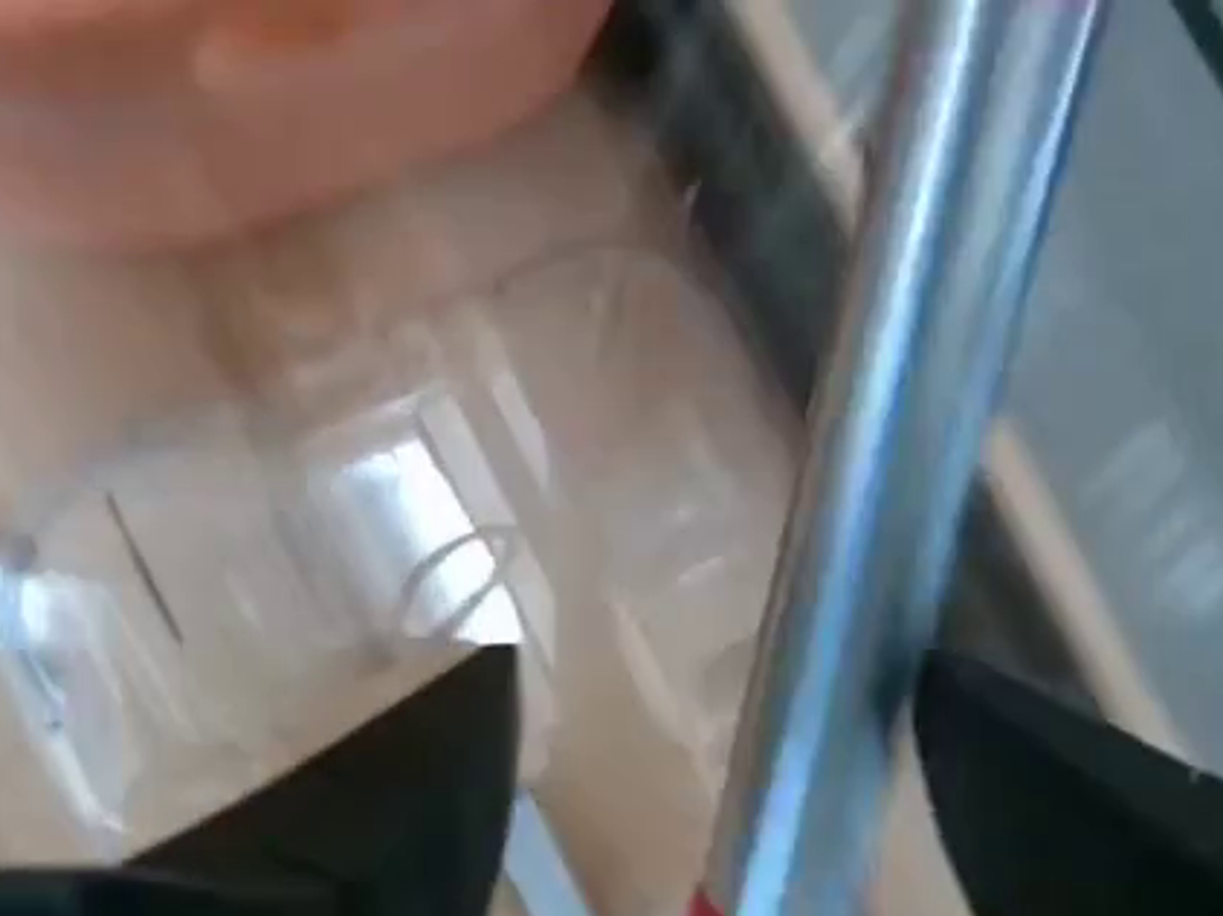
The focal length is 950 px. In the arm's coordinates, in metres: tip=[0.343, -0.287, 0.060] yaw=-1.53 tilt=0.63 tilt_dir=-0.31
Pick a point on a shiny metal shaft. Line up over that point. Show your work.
Shiny metal shaft: at (995, 53)
Where the gripper would land: (727, 686)
Error right in the picture ~ 0.013 m
Error up in the picture ~ 0.057 m
Picture right, in the arm's axes = (cos(yaw), sin(yaw)) = (cos(-1.53), sin(-1.53)) = (0.041, -0.999)
Picture up, in the arm's axes = (-sin(yaw), cos(yaw)) = (0.999, 0.041)
Move = error right * picture right + error up * picture up = 0.013 * (0.041, -0.999) + 0.057 * (0.999, 0.041) = (0.057, -0.011) m
Goal = tip + move = (0.343, -0.287) + (0.057, -0.011) = (0.400, -0.298) m
Distance to move = sqrt(0.057**2 + (-0.011)**2) = 0.058 m
Lined up before moving (within 0.02 m)? 0.058 >= 0.02, so no
